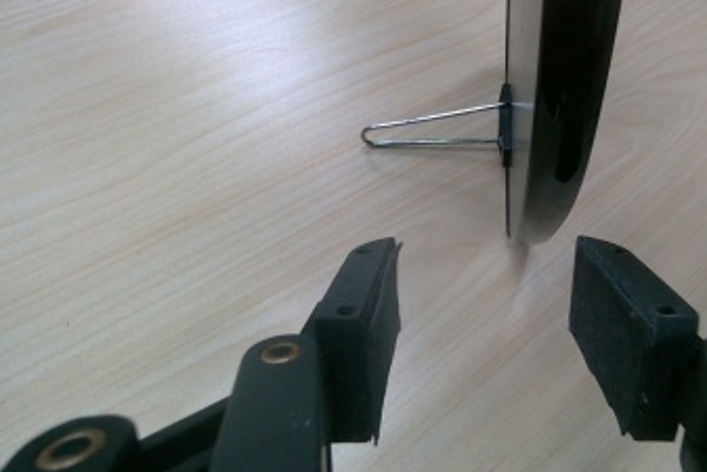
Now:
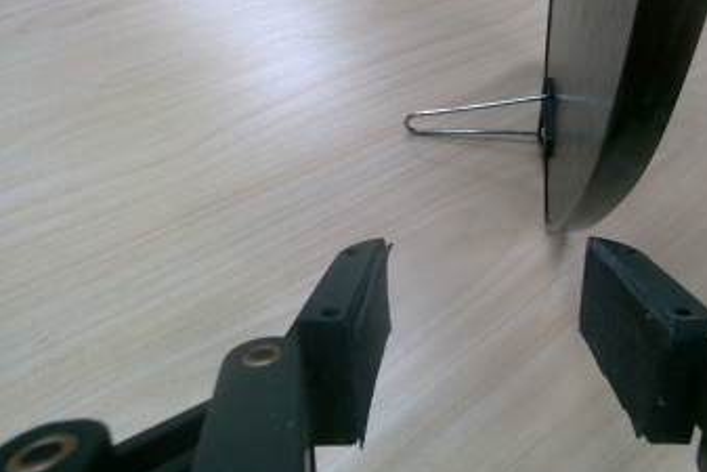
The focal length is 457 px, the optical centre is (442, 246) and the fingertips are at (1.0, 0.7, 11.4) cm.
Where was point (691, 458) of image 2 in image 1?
[675, 455]
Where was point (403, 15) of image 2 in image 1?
[365, 21]
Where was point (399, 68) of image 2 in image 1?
[359, 78]
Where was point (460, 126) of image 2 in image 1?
[419, 137]
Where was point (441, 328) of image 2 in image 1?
[411, 340]
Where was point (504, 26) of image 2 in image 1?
[464, 30]
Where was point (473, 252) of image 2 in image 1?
[433, 268]
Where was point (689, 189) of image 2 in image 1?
[654, 191]
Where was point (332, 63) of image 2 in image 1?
[291, 75]
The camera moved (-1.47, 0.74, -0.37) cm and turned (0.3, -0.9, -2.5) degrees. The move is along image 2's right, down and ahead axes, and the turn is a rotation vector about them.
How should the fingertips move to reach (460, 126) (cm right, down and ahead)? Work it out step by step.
Same point in image 1: (419, 137)
Lens distortion: small
With the camera's turn undone = (419, 137) rotated by (-0.3, 0.9, 2.5) degrees = (431, 139)
Parallax in x = 431 - 460 = -29 px
Pixels from centre = 431 - 442 = -11 px
Depth = (focal length * move right - pixels from centre * move ahead) / parallax = (457 * (-1.47) - (-11) * (-0.37)) / (-29) = (-671.79 - 4.07) / (-29) = -675.86 / (-29) = 23.3 cm
Right of the camera = (x - centre x) * depth / focal length = (460 - 442) * 23.3 / 457 = 0.9 cm
Down from the camera = (y - centre y) * depth / focal length = (126 - 246) * 23.3 / 457 = -6.1 cm
From the fingertips = (right, down, depth) - fingertips = (0.9, -6.1, 23.3) - (1.0, 0.7, 11.4) = (-0.1, -6.8, 11.9) cm
Would the fingertips close on that exact spot? no
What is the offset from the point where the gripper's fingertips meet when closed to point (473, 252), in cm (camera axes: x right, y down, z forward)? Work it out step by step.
Same point in image 1: (433, 268)
Lens distortion: small
With the camera's turn undone = (433, 268) rotated by (-0.3, 0.9, 2.5) degrees = (439, 270)
Parallax in x = 439 - 473 = -34 px
Pixels from centre = 439 - 442 = -3 px
Depth = (focal length * move right - pixels from centre * move ahead) / parallax = (457 * (-1.47) - (-3) * (-0.37)) / (-34) = (-671.79 - 1.11) / (-34) = -672.9 / (-34) = 19.8 cm
Right of the camera = (x - centre x) * depth / focal length = (473 - 442) * 19.8 / 457 = 1.3 cm
Down from the camera = (y - centre y) * depth / focal length = (252 - 246) * 19.8 / 457 = 0.3 cm
From the fingertips = (right, down, depth) - fingertips = (1.3, 0.3, 19.8) - (1.0, 0.7, 11.4) = (0.3, -0.4, 8.4) cm
Would the fingertips close on that exact spot? no
